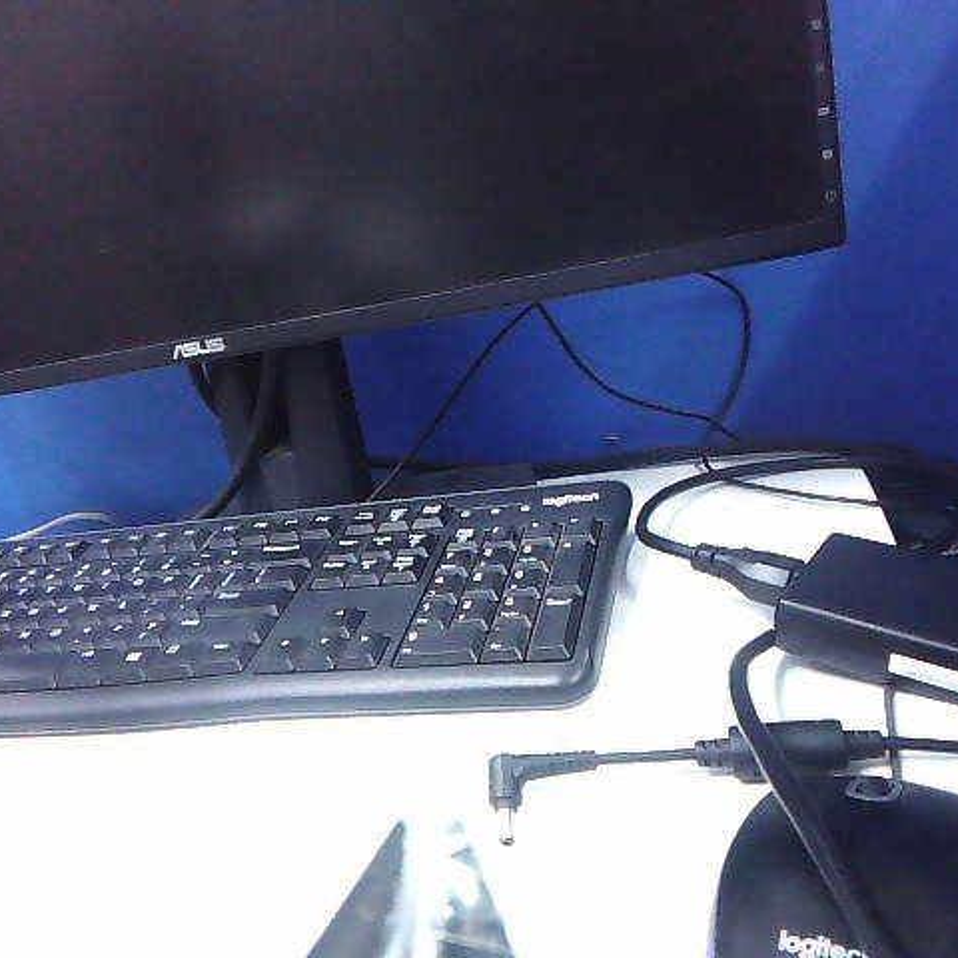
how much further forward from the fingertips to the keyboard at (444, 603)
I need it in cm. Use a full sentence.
The along-axis distance from the fingertips to the keyboard works out to 24.7 cm.
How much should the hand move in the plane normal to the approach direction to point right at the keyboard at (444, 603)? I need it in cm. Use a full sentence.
The gripper should go 2.5 cm to the left and 17.4 cm down.
